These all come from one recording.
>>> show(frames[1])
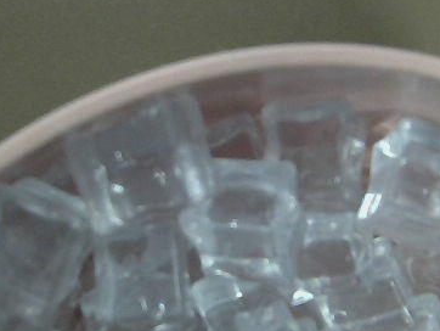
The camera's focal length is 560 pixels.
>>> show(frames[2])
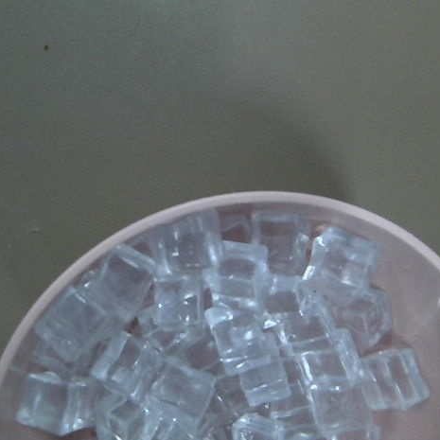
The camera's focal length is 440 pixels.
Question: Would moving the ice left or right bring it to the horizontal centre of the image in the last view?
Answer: left

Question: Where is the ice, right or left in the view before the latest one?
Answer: right

